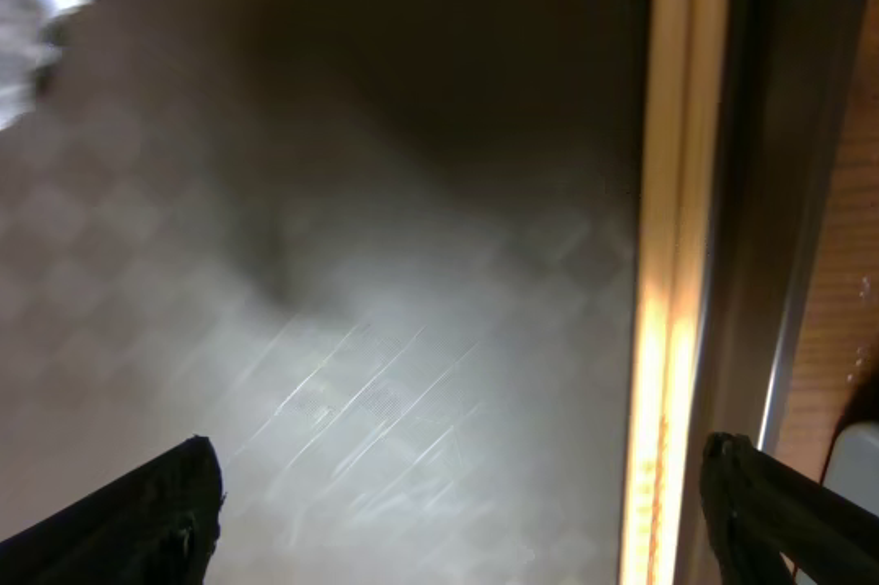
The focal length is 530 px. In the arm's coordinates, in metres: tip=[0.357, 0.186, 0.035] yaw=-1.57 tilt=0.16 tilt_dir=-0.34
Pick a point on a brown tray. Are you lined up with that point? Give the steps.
Brown tray: at (340, 325)
Where the gripper would land: (439, 374)
Offset right in the image ≈ -0.025 m
Offset up in the image ≈ 0.015 m
Image right, in the arm's axes = (cos(yaw), sin(yaw)) = (cos(-1.57), sin(-1.57)) = (0.001, -1.000)
Image up, in the arm's axes = (-sin(yaw), cos(yaw)) = (1.000, 0.001)
Move = offset right * image right + offset up * image up = -0.025 * (0.001, -1.000) + 0.015 * (1.000, 0.001) = (0.015, 0.025) m
New position = tip + move = (0.357, 0.186) + (0.015, 0.025) = (0.372, 0.211) m
Length of the move = sqrt(0.015^2 + 0.025^2) = 0.029 m
Lined up (within 0.02 m)? 0.029 >= 0.02, so no
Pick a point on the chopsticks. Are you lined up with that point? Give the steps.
Chopsticks: at (669, 243)
Where the gripper would land: (439, 374)
Offset right in the image ≈ 0.056 m
Offset up in the image ≈ 0.036 m
Image right, in the arm's axes = (cos(yaw), sin(yaw)) = (cos(-1.57), sin(-1.57)) = (0.001, -1.000)
Image up, in the arm's axes = (-sin(yaw), cos(yaw)) = (1.000, 0.001)
Move = offset right * image right + offset up * image up = 0.056 * (0.001, -1.000) + 0.036 * (1.000, 0.001) = (0.036, -0.056) m
New position = tip + move = (0.357, 0.186) + (0.036, -0.056) = (0.393, 0.130) m
Length of the move = sqrt(0.036^2 + (-0.056)^2) = 0.067 m
Lined up (within 0.02 m)? 0.067 >= 0.02, so no
